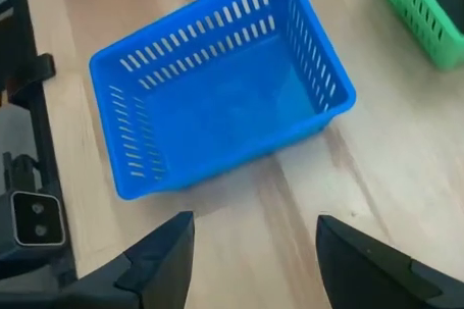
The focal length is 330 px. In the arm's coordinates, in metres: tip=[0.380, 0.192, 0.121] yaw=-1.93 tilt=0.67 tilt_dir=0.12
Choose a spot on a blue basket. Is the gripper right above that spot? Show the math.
Blue basket: pixel (220, 81)
Where the gripper would land: (305, 234)
Error right in the picture ~ -0.058 m
Error up in the picture ~ 0.121 m
Picture right, in the arm's axes = (cos(yaw), sin(yaw)) = (cos(-1.93), sin(-1.93)) = (-0.352, -0.936)
Picture up, in the arm's axes = (-sin(yaw), cos(yaw)) = (0.936, -0.352)
Move = error right * picture right + error up * picture up = -0.058 * (-0.352, -0.936) + 0.121 * (0.936, -0.352) = (0.134, 0.012) m
New position = tip + move = (0.380, 0.192) + (0.134, 0.012) = (0.514, 0.204) m
Distance to move = sqrt(0.134**2 + 0.012**2) = 0.135 m
Lined up (within 0.02 m)? 0.135 >= 0.02, so no
